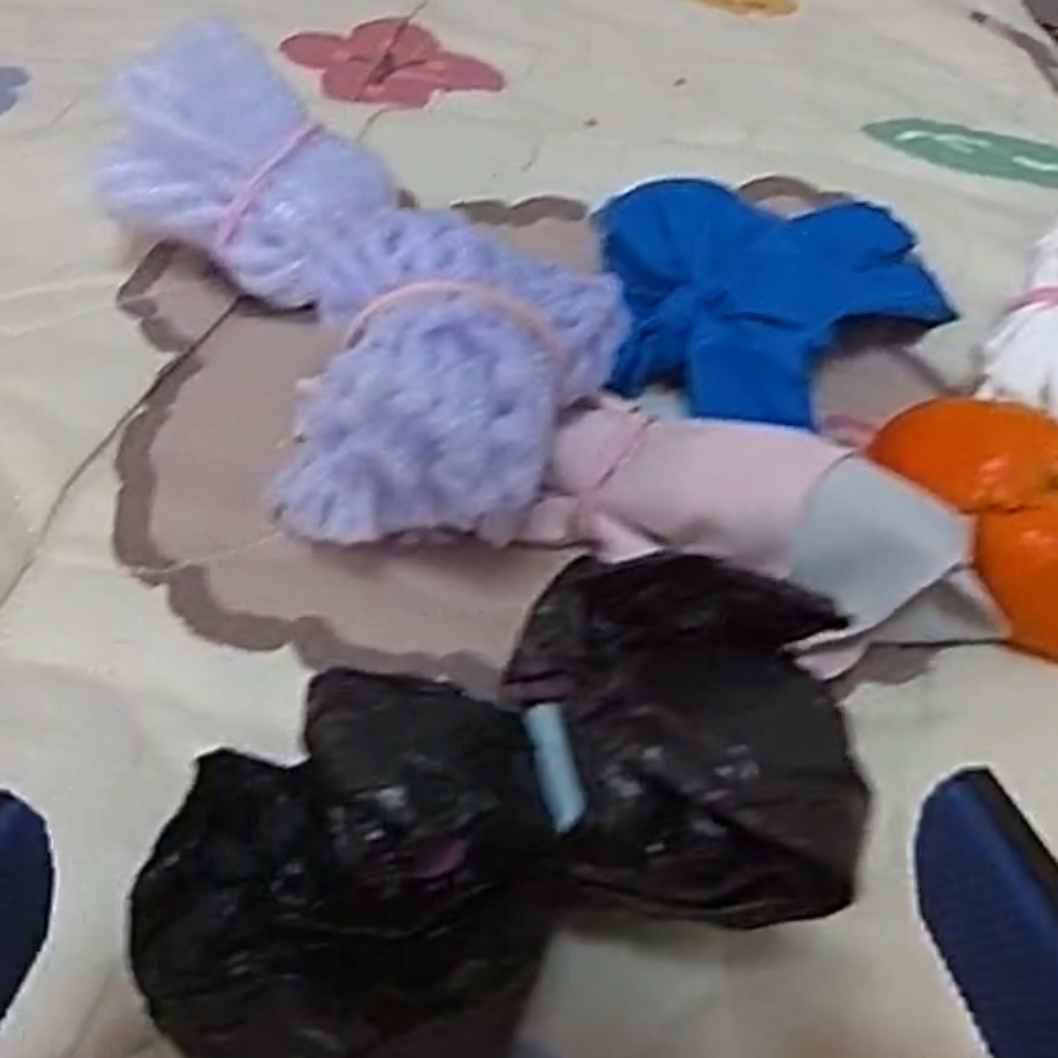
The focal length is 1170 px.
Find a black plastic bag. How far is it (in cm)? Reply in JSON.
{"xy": [728, 796], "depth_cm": 15.2}
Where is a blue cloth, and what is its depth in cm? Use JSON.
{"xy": [739, 299], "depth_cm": 27.4}
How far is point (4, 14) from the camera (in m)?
0.443
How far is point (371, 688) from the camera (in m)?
0.174
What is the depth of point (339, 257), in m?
0.223
